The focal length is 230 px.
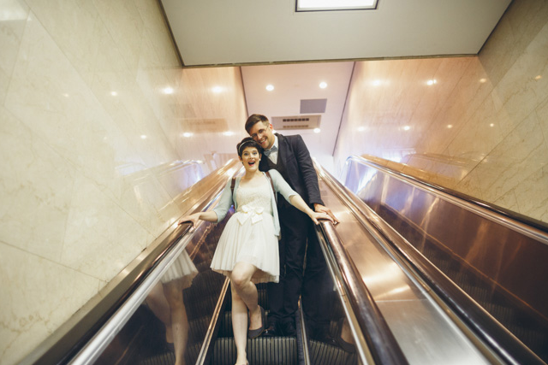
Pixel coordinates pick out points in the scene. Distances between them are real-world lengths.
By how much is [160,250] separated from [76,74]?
4.12ft

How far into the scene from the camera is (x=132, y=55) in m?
2.16

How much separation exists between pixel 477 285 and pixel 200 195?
348 centimetres

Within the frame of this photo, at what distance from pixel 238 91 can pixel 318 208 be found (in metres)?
7.53

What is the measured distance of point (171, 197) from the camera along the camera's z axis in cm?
267

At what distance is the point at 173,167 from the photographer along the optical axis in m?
2.85

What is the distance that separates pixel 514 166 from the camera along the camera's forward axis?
250cm

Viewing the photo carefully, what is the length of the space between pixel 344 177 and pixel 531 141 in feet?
18.1

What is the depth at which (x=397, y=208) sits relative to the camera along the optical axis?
367 centimetres

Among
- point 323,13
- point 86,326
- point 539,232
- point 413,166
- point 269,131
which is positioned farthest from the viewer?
point 413,166

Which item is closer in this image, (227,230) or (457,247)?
(227,230)

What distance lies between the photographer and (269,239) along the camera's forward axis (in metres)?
1.82

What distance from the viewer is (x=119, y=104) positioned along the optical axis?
1.90 m

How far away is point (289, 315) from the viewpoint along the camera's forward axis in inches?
78.4

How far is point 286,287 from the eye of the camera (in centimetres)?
207

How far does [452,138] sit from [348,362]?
11.8 ft

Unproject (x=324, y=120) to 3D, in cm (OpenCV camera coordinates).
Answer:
(236, -291, 1105)

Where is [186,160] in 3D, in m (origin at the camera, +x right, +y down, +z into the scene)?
(-1.28, -0.32, 3.31)

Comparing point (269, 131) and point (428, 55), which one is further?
point (428, 55)

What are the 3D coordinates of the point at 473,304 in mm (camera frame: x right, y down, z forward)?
(999, 614, 1171)

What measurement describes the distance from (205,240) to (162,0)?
2833 mm

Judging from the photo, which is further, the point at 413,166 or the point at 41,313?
the point at 413,166

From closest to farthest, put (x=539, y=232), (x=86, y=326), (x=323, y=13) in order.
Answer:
(x=86, y=326) → (x=539, y=232) → (x=323, y=13)
